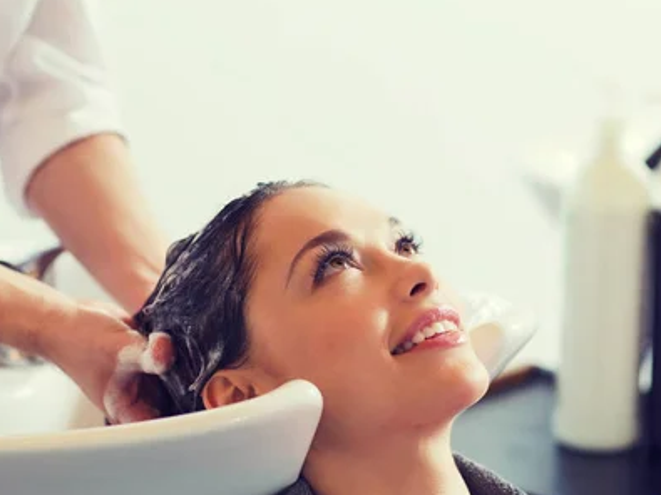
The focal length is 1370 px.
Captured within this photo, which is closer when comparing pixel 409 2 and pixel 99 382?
pixel 99 382

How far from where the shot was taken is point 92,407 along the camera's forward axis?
1423 millimetres

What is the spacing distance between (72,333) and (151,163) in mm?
741

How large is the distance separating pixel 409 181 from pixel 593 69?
1.51 ft

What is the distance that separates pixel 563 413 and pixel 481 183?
706 millimetres

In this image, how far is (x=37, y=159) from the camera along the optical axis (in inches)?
59.5

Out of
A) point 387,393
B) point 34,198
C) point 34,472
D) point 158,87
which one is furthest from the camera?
point 158,87

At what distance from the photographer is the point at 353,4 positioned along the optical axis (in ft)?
6.90

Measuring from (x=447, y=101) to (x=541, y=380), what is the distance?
22.0 inches

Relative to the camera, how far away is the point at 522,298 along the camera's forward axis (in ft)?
7.74

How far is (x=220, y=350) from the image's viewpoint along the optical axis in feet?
3.69

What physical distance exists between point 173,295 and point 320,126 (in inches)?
37.4

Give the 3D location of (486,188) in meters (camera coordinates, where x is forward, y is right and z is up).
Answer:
(2.34, 0.26, 0.10)

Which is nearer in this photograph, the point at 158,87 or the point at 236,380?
the point at 236,380

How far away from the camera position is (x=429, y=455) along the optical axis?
1108 mm

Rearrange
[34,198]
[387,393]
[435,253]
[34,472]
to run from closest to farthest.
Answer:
1. [34,472]
2. [387,393]
3. [34,198]
4. [435,253]

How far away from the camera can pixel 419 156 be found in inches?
87.1

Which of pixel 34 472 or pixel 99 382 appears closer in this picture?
pixel 34 472

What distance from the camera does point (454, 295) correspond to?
1.19m

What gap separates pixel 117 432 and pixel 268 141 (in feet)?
3.78

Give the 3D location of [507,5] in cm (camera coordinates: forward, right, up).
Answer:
(232, 30, 41)

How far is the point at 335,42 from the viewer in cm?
208

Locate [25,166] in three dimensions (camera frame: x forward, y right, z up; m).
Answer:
(1.52, -0.34, 0.09)
